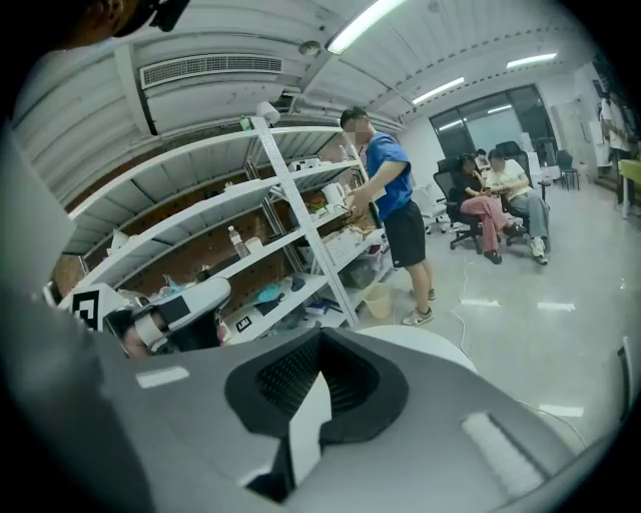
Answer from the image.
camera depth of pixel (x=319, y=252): 1.15 m
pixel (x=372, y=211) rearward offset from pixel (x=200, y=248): 0.73 m
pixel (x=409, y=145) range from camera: 3.29 m
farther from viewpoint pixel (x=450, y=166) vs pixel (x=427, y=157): Pixel (x=427, y=157)
